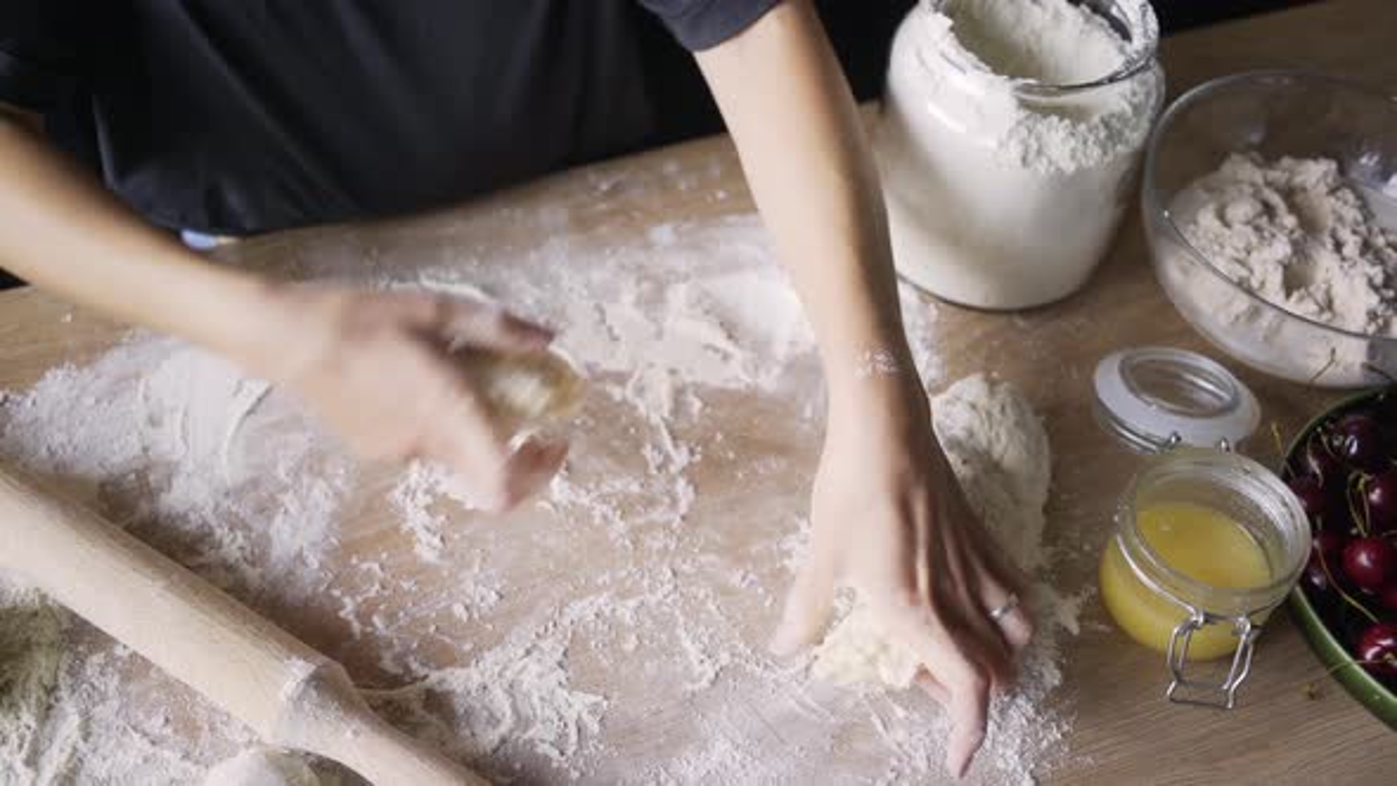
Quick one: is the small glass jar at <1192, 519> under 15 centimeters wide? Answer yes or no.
Yes.

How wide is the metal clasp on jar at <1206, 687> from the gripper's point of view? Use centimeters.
Approx. 3.7 centimeters.

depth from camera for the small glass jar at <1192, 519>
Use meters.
Approx. 0.819 meters.

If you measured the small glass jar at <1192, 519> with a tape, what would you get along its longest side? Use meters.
Approx. 0.160 meters.

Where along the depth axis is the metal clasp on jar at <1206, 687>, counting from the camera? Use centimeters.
Approx. 81.2 centimeters.

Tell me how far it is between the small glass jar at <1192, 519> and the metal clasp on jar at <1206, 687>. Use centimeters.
Approx. 7.5 centimeters.

